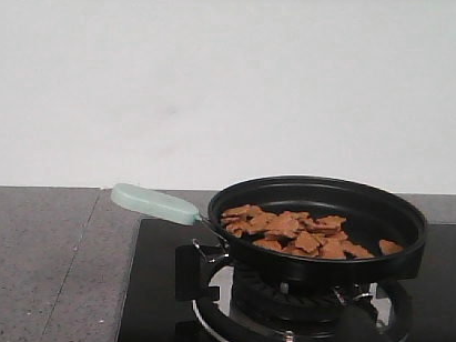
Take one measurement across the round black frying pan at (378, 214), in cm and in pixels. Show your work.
True span ≈ 20.2 cm
Edges: (139, 211), (423, 243)
Span in the image = √((423 − 139)² + (243 − 211)²) = 286 px
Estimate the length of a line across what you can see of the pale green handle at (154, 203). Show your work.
True span ≈ 6.6 cm
Edges: (112, 192), (200, 216)
Span in the image = √((200 − 112)² + (216 − 192)²) = 91 px
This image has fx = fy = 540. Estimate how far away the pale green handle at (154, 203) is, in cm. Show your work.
Distance from the camera = focal length × true span / span in the image = 540 × 6.6 / 91 = 39.2 cm
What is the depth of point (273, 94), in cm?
66.0
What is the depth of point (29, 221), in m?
0.63
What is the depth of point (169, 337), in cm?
43.0
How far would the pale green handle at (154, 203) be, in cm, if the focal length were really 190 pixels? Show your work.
Distance from the camera = focal length × true span / span in the image = 190 × 6.6 / 91 = 13.8 cm
